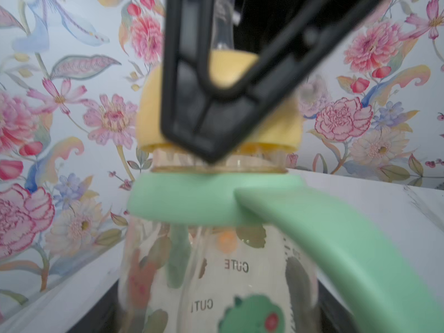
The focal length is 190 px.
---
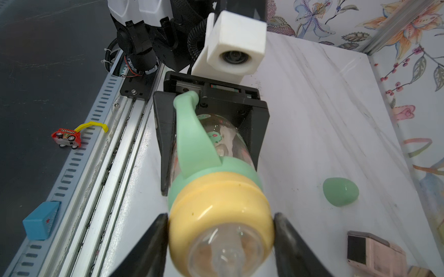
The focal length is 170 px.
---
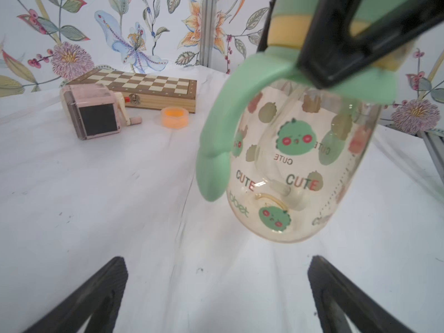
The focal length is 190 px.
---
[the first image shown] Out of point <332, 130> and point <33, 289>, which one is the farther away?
point <332, 130>
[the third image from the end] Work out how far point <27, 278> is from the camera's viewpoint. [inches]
16.3 inches
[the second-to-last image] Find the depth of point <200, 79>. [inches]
6.6 inches
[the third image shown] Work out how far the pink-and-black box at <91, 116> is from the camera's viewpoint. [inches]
10.0 inches
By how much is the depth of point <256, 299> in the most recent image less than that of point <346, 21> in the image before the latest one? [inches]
17.4 inches
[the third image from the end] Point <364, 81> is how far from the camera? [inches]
20.8 inches
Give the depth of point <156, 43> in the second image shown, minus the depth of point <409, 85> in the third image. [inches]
-9.5 inches
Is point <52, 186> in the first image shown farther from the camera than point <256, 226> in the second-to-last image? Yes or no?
yes
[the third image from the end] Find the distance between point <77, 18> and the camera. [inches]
17.0 inches
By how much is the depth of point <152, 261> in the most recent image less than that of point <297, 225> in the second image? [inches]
8.3 inches
